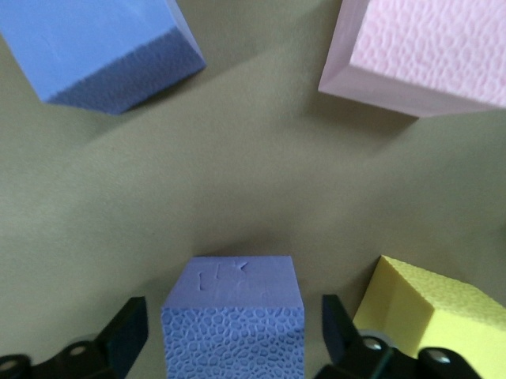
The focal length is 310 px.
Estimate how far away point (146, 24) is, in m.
0.110
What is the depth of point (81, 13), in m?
0.109
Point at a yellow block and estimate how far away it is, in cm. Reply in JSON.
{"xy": [424, 308], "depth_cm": 13.2}
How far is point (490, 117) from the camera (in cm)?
16.8
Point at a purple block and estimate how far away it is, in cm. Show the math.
Location: (232, 311)
Edges: (161, 317), (303, 317)
Size in the image = 303 - 161 = 142 px
Real size ≈ 5.9 cm
Depth = focal length × real size / size in the image = 310 × 5.9 / 142 = 12.9 cm
